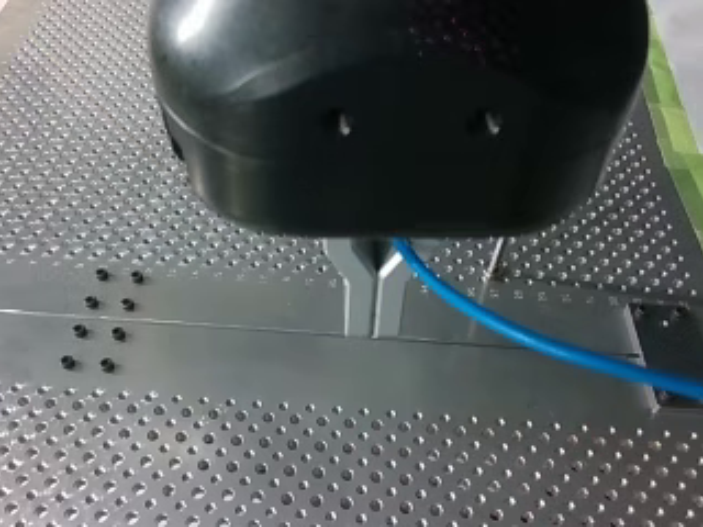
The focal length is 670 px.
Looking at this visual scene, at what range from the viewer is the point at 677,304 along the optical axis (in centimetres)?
57.7

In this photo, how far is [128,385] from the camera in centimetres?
49.6

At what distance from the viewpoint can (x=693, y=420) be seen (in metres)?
0.503

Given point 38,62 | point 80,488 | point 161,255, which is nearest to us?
point 80,488

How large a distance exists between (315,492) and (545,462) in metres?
0.164

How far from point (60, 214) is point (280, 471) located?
33.1 cm

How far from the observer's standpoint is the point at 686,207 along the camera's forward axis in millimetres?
664

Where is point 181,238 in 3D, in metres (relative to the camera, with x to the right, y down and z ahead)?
(-0.155, -0.023, 0.604)

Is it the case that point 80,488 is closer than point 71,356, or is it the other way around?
point 80,488

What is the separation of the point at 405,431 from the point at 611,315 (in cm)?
21.3

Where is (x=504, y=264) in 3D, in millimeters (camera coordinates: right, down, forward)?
(136, 1, 601)

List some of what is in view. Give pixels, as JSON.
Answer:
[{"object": "blue cable", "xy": [559, 343]}]

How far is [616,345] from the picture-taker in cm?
54.7

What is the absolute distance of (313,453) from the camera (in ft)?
1.531

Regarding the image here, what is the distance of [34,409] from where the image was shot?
478 mm

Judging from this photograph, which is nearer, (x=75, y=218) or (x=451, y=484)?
(x=451, y=484)

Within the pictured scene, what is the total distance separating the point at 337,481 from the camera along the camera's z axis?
453mm

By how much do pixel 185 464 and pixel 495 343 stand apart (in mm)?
257
